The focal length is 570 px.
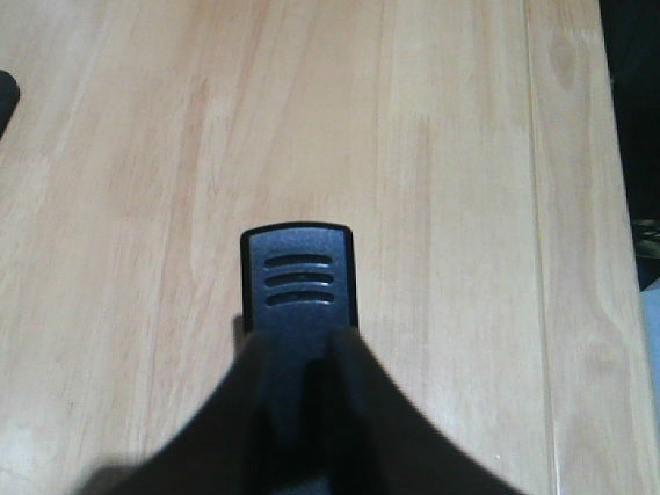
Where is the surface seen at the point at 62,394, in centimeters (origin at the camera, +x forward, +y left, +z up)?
(22.7, 10.6, -5.8)

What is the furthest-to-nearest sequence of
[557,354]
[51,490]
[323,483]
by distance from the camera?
[557,354] > [51,490] > [323,483]

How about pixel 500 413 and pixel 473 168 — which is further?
pixel 473 168

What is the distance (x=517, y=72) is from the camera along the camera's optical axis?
29.1cm

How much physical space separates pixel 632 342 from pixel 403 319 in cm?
8.9

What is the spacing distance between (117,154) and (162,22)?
0.293 feet

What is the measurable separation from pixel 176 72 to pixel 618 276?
0.23m

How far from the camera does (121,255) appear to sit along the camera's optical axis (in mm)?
249

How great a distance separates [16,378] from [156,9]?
207mm

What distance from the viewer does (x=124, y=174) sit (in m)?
0.27

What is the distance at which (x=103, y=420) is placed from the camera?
22.2cm

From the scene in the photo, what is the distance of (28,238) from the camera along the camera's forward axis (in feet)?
0.83

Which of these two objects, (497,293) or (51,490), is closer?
(51,490)

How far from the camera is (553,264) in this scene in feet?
0.81

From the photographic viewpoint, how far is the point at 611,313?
9.37 inches

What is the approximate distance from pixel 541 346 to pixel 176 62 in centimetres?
22.1

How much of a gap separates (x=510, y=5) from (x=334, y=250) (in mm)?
234

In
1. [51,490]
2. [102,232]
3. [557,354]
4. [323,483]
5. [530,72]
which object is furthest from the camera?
[530,72]

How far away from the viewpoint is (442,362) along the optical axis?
22.8 cm

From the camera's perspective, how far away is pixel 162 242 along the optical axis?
25.1 cm

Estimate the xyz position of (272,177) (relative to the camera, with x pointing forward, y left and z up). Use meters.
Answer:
(0.263, 0.027, 0.032)

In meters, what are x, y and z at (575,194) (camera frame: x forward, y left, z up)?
(0.261, -0.109, 0.024)

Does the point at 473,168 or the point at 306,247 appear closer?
the point at 306,247
